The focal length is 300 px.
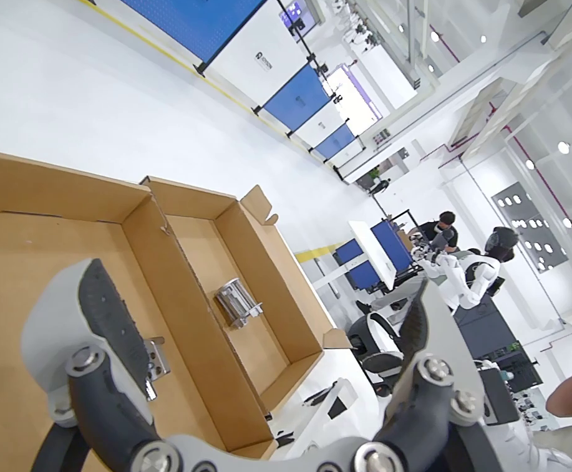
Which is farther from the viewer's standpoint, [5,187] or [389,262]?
[389,262]

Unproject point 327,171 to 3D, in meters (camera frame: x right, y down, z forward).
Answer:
(0.804, -1.252, 6.109)

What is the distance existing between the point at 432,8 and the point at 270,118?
3.824 m

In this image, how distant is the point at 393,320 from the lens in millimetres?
2990

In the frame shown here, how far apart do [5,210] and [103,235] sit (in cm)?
9.6

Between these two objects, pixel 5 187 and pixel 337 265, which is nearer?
pixel 5 187

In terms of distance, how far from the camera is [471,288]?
82.58 inches

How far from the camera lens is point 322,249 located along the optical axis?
11.210 feet

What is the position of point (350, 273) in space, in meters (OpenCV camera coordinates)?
(0.763, 0.443, 3.553)

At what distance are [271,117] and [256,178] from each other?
6.571 ft

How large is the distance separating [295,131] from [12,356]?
202.67 inches

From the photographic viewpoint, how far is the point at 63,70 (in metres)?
1.514

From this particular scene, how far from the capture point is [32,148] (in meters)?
1.112

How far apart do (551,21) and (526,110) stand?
2407 millimetres

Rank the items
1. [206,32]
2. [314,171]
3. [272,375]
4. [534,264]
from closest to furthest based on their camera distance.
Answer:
[272,375] < [206,32] < [314,171] < [534,264]

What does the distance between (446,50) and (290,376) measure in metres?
7.652

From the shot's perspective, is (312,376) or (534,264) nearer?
(312,376)

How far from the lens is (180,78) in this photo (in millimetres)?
2793

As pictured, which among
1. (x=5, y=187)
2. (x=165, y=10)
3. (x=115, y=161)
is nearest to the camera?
(x=5, y=187)

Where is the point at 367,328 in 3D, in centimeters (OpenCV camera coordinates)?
(64.6, 73.2, 235.3)

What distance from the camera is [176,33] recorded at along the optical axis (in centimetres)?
284.7

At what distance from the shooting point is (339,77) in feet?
20.633

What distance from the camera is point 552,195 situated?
21.202 ft
